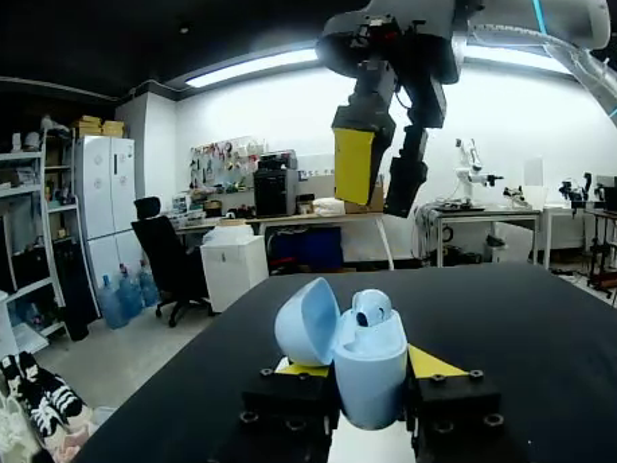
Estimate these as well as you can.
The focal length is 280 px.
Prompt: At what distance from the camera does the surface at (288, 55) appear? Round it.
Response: That's 101 inches.

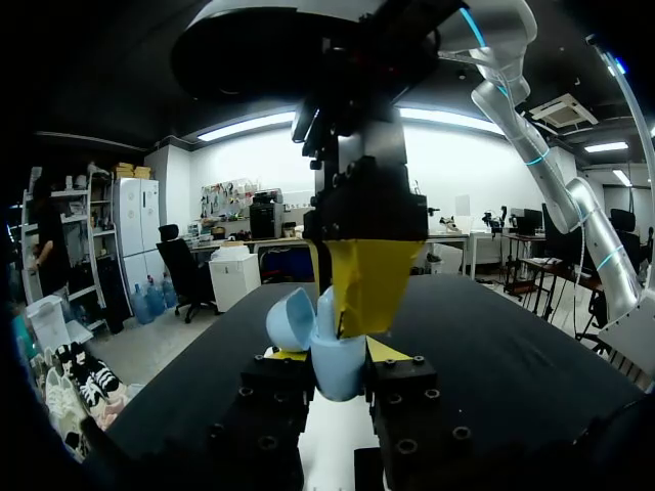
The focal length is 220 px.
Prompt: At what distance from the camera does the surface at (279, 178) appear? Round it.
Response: That's 118 inches.

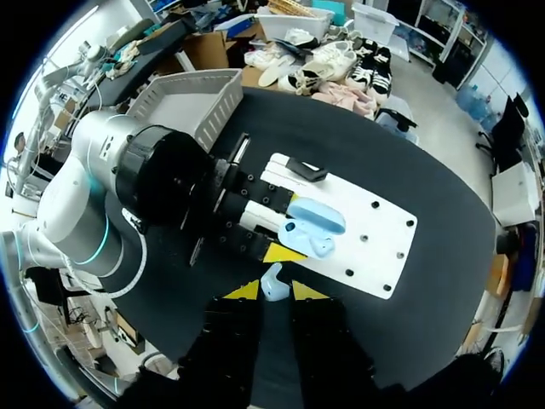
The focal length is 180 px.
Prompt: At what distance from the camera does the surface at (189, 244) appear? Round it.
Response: That's 6 inches.

